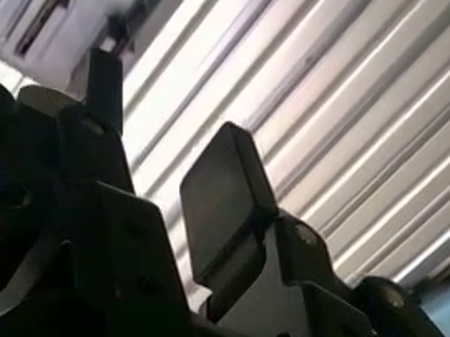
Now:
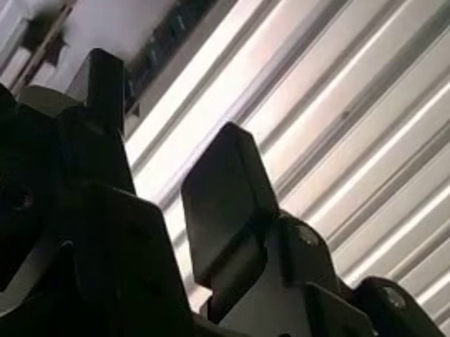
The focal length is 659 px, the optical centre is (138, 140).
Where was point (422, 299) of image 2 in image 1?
[379, 223]
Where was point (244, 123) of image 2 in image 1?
[223, 64]
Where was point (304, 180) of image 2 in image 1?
[274, 114]
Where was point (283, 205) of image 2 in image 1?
[256, 136]
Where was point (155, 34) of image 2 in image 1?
out of view
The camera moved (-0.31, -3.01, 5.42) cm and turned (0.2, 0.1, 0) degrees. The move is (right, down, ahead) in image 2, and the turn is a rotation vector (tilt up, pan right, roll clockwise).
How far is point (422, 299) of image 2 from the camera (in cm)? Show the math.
Match in image 1: (379, 223)
Lens distortion: small
Without the rotation = (379, 223) rotated by (-0.2, -0.1, 0) degrees = (378, 225)
Shift in y = 225 - 299 = -74 px
Pixels from centre = 225 - 140 = 85 px
Depth = (focal length × move down - pixels from centre × move ahead) / shift = (659 × (-3.01) - 85 × 5.42) / (-74) = (-1983.59 - 460.7) / (-74) = -2444.29 / (-74) = 33.0 cm
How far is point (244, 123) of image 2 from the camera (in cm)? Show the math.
Match in image 1: (223, 64)
Lens distortion: small
Without the rotation = (223, 64) rotated by (-0.2, -0.1, 0) degrees = (222, 66)
Shift in y = 66 - 123 = -57 px
Pixels from centre = 66 - 140 = -74 px
Depth = (focal length × move down - pixels from centre × move ahead) / shift = (659 × (-3.01) - (-74) × 5.42) / (-57) = (-1983.59 - (-401.08)) / (-57) = -1582.51 / (-57) = 27.8 cm
